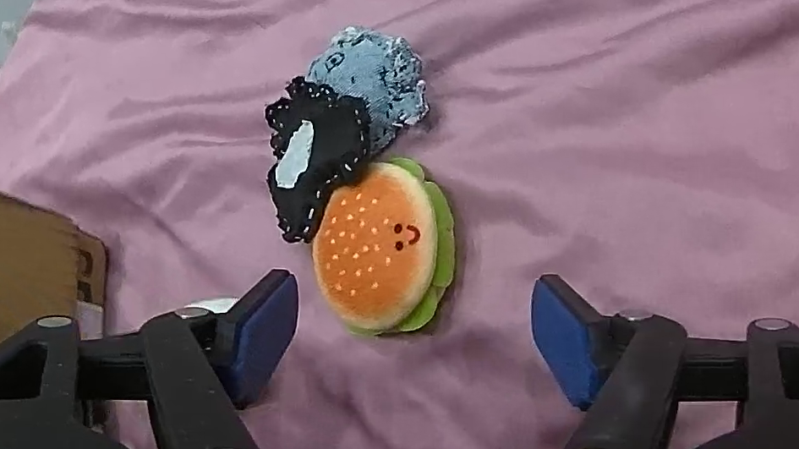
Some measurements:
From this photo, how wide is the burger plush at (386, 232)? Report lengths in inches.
2.0in

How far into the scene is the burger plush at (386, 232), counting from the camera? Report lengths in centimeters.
20.7cm

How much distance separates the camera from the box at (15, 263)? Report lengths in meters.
0.269m

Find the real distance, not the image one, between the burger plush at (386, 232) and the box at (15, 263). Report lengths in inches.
8.0in

